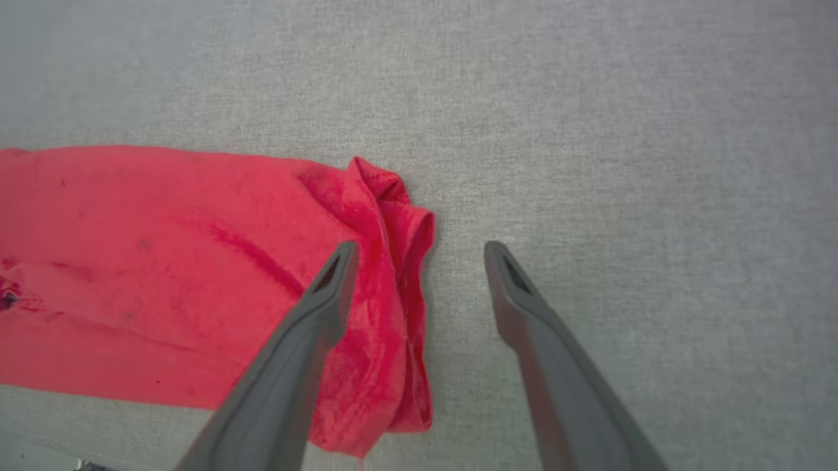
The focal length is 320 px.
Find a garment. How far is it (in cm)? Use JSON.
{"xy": [167, 244], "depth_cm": 17.3}
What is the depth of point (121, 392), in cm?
16.8
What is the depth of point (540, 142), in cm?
14.9
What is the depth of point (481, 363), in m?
0.135
